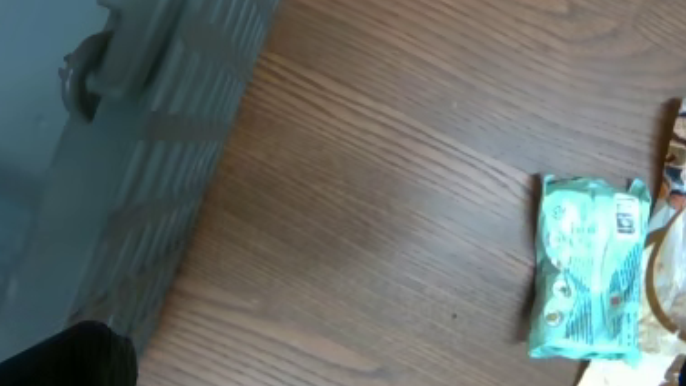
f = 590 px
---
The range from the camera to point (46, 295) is 6.9in.
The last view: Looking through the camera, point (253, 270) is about 16.4in away.
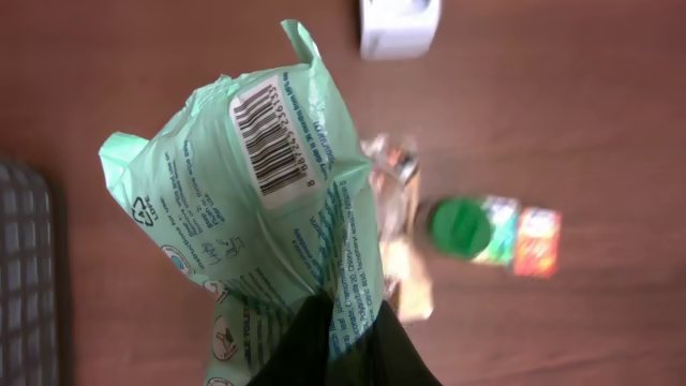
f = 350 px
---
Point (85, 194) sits 16.9in from the camera.
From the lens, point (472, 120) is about 18.0in away.
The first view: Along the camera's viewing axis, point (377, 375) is 16.4in out.
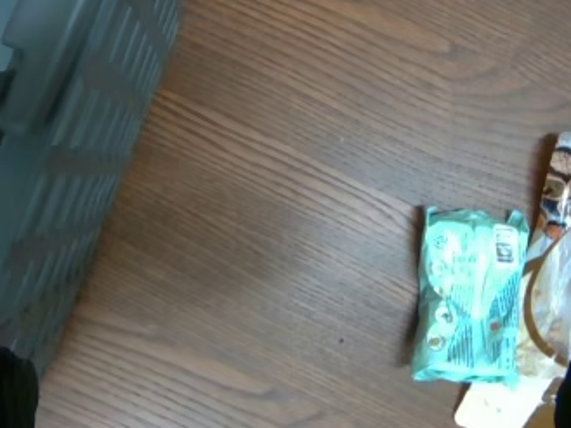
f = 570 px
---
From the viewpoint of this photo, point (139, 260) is 16.0in away.
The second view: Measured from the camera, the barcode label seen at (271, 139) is 3.5in away.
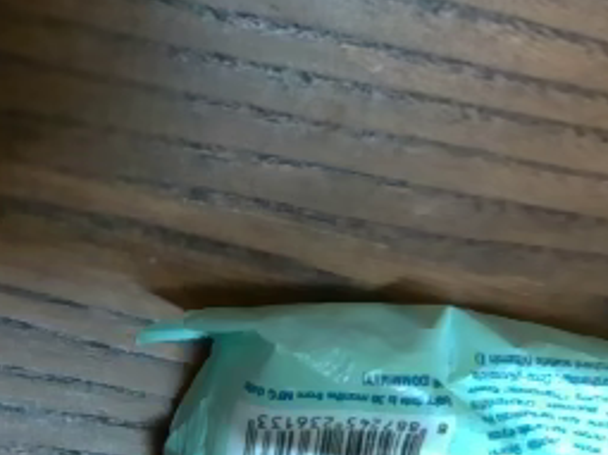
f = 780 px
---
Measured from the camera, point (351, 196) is 4.5in away.
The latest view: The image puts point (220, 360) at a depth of 4.4in.
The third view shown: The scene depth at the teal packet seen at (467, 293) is 15.4in.
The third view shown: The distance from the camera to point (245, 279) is 16.2in.
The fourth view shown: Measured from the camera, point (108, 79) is 4.0in away.
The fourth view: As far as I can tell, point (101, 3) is 3.9in from the camera.
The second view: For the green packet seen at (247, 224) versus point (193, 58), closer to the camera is the green packet seen at (247, 224).
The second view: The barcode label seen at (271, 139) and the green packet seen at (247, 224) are 1.0in apart.
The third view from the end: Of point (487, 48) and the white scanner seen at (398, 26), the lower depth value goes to the white scanner seen at (398, 26).
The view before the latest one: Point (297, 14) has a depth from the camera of 15.9in.
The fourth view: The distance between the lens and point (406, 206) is 4.6in.
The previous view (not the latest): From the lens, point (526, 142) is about 16.2in away.
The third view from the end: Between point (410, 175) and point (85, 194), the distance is 16.0in.
